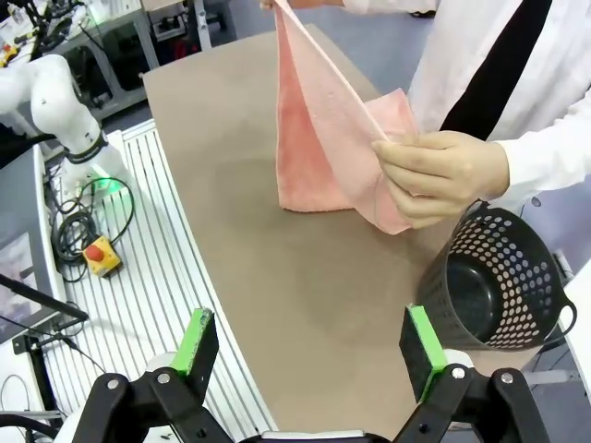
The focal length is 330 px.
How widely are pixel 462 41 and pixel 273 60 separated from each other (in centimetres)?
55.8

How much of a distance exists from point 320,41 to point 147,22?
4.043 ft

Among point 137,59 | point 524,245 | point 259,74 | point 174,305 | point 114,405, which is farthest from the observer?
point 137,59

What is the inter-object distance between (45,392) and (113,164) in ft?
2.208

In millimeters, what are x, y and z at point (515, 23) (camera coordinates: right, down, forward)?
(390, -364, 424)

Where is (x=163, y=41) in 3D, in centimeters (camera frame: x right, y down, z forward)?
(-100.8, -140.1, 212.1)

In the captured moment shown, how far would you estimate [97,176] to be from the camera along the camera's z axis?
0.835 m

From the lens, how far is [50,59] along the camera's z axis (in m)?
0.545

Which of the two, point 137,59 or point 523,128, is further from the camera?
point 137,59

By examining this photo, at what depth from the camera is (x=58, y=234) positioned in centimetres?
79.3

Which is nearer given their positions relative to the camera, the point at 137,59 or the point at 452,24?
the point at 452,24

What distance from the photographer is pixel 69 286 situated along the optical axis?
76.1 centimetres

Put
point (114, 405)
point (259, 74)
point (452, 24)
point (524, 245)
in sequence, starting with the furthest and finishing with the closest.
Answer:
point (259, 74), point (452, 24), point (524, 245), point (114, 405)

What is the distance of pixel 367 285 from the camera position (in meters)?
0.647

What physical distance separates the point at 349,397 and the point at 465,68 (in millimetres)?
696

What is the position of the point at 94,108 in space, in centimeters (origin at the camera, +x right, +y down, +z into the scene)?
(-133.1, -77.9, 181.9)

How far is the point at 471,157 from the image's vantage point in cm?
32.3

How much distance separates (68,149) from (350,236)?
2.470 ft

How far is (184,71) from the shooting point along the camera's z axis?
89.7cm

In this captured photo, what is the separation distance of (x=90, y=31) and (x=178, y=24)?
1.002 meters

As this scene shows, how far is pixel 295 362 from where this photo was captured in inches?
22.96

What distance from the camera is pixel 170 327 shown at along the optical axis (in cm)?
73.4

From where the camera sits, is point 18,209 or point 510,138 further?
point 18,209
